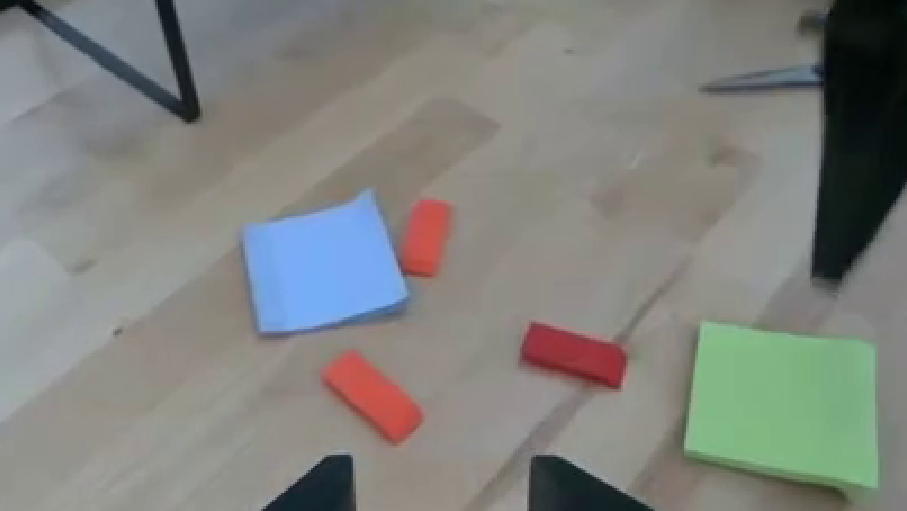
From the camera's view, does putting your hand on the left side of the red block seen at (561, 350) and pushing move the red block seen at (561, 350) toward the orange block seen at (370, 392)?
no

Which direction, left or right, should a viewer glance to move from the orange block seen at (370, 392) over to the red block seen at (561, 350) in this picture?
right

